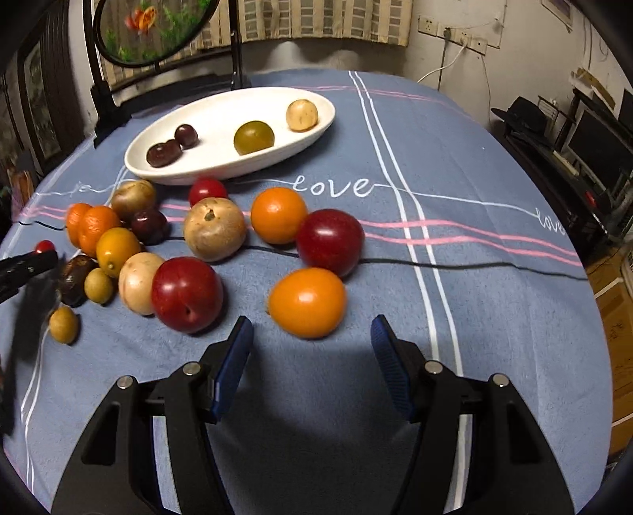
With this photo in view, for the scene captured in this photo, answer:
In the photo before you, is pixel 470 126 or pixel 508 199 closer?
pixel 508 199

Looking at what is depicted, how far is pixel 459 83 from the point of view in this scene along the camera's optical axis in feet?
2.386

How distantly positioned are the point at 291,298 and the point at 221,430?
0.077 m

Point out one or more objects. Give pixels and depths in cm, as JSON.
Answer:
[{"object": "red plum", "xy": [187, 294], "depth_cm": 10.6}, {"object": "orange fruit", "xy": [307, 302], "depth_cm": 10.7}]

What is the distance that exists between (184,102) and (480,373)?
0.613 m

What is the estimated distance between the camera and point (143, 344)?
117 mm

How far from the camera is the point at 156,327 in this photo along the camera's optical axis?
0.126 metres

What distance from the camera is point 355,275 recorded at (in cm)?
14.4

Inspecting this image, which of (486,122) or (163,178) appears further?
(486,122)

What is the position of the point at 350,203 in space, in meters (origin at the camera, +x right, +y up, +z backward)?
(0.028, 0.042, -0.181)

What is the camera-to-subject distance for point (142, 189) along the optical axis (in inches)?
6.53

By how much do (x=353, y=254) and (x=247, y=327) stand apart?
0.215 ft

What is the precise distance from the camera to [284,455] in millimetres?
86

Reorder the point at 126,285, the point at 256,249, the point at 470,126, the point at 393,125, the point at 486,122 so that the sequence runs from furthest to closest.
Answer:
1. the point at 486,122
2. the point at 470,126
3. the point at 393,125
4. the point at 256,249
5. the point at 126,285

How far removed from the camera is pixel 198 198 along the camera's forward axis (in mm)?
165

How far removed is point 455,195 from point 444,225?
5.0 cm

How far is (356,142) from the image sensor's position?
0.236 meters

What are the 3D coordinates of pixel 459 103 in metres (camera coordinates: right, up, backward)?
(0.679, 0.723, -0.807)
